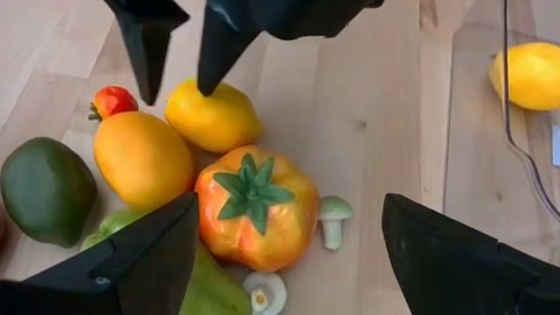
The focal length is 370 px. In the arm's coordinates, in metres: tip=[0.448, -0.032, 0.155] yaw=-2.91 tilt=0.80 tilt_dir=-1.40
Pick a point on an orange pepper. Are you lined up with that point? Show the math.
Orange pepper: at (252, 210)
Where the gripper would land if lowered vertically: (266, 265)
Gap right in the image ≈ -0.009 m
Gap up in the image ≈ 0.028 m
Image right, in the arm's axes = (cos(yaw), sin(yaw)) = (cos(-2.91), sin(-2.91)) = (-0.973, -0.230)
Image up, in the arm's axes = (-sin(yaw), cos(yaw)) = (0.230, -0.973)
Move = gap right · image right + gap up · image up = -0.009 · (-0.973, -0.230) + 0.028 · (0.230, -0.973) = (0.015, -0.025) m
New position = tip + move = (0.448, -0.032) + (0.015, -0.025) = (0.463, -0.057) m
Length of the move = √(0.015² + (-0.025)²) = 0.029 m
Lined up (within 0.02 m)? 0.029 ≥ 0.02, so no
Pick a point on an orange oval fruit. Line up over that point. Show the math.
Orange oval fruit: at (144, 158)
Where the gripper would land if lowered vertically: (266, 265)
Gap right in the image ≈ -0.076 m
Gap up in the image ≈ 0.061 m
Image right, in the arm's axes = (cos(yaw), sin(yaw)) = (cos(-2.91), sin(-2.91)) = (-0.973, -0.230)
Image up, in the arm's axes = (-sin(yaw), cos(yaw)) = (0.230, -0.973)
Move = gap right · image right + gap up · image up = -0.076 · (-0.973, -0.230) + 0.061 · (0.230, -0.973) = (0.088, -0.042) m
New position = tip + move = (0.448, -0.032) + (0.088, -0.042) = (0.536, -0.074) m
Length of the move = √(0.088² + (-0.042)²) = 0.098 m
Lined up before moving (within 0.02 m)? 0.098 ≥ 0.02, so no
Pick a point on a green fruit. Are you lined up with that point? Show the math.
Green fruit: at (48, 189)
Where the gripper would land if lowered vertically: (266, 265)
Gap right in the image ≈ -0.135 m
Gap up in the image ≈ 0.043 m
Image right, in the arm's axes = (cos(yaw), sin(yaw)) = (cos(-2.91), sin(-2.91)) = (-0.973, -0.230)
Image up, in the arm's axes = (-sin(yaw), cos(yaw)) = (0.230, -0.973)
Move = gap right · image right + gap up · image up = -0.135 · (-0.973, -0.230) + 0.043 · (0.230, -0.973) = (0.141, -0.011) m
New position = tip + move = (0.448, -0.032) + (0.141, -0.011) = (0.589, -0.043) m
Length of the move = √(0.141² + (-0.011)²) = 0.141 m
Lined up (within 0.02 m)? 0.141 ≥ 0.02, so no
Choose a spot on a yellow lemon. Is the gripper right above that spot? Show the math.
Yellow lemon: at (223, 107)
Where the gripper would land if lowered vertically: (266, 265)
Gap right in the image ≈ -0.029 m
Gap up in the image ≈ 0.104 m
Image right, in the arm's axes = (cos(yaw), sin(yaw)) = (cos(-2.91), sin(-2.91)) = (-0.973, -0.230)
Image up, in the arm's axes = (-sin(yaw), cos(yaw)) = (0.230, -0.973)
Move = gap right · image right + gap up · image up = -0.029 · (-0.973, -0.230) + 0.104 · (0.230, -0.973) = (0.052, -0.095) m
New position = tip + move = (0.448, -0.032) + (0.052, -0.095) = (0.500, -0.127) m
Length of the move = √(0.052² + (-0.095)²) = 0.108 m
Lined up (within 0.02 m)? 0.108 ≥ 0.02, so no
